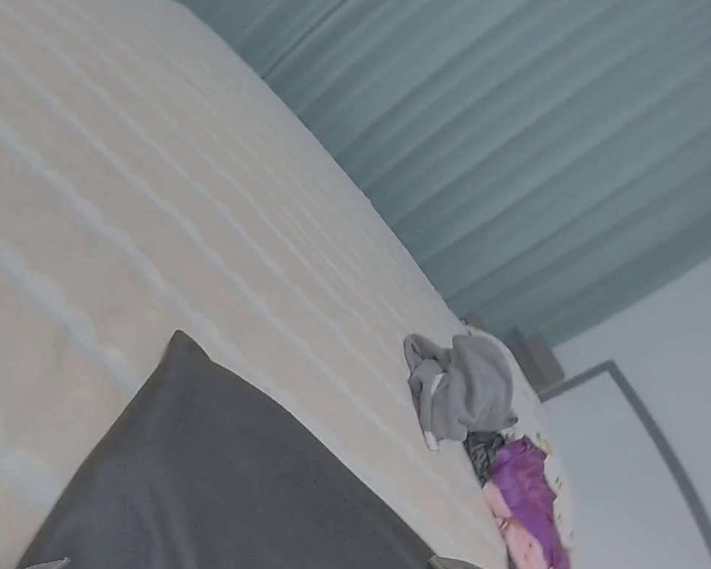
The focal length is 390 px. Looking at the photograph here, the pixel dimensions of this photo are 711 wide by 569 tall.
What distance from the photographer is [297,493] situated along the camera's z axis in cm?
20.9

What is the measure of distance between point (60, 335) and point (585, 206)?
6.011ft

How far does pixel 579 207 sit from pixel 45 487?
1.857m

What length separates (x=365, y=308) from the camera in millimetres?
567

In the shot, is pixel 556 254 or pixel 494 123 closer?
pixel 494 123

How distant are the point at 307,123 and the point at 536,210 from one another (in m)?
0.965

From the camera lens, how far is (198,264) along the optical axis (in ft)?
0.937

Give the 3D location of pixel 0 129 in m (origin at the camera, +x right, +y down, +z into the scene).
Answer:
(-0.224, -0.123, 0.189)

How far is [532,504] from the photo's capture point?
1.865ft

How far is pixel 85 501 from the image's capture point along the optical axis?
107mm

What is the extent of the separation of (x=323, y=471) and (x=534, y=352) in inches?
66.98

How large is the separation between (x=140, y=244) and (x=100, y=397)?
0.414 feet

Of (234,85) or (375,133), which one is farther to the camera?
(375,133)

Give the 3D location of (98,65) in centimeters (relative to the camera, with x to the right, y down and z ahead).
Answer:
(-26.1, -26.2, 35.4)

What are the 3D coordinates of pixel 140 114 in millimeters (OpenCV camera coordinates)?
(-210, -190, 361)

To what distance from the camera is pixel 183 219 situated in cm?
30.7

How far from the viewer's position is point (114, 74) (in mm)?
369

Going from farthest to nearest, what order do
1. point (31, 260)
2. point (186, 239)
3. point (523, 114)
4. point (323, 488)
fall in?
point (523, 114), point (186, 239), point (323, 488), point (31, 260)

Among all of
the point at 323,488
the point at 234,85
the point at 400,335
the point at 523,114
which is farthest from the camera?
the point at 523,114

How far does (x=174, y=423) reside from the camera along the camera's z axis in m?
0.168

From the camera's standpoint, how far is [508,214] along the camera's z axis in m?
1.627

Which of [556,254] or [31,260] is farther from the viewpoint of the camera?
[556,254]

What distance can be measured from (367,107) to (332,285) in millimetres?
1207
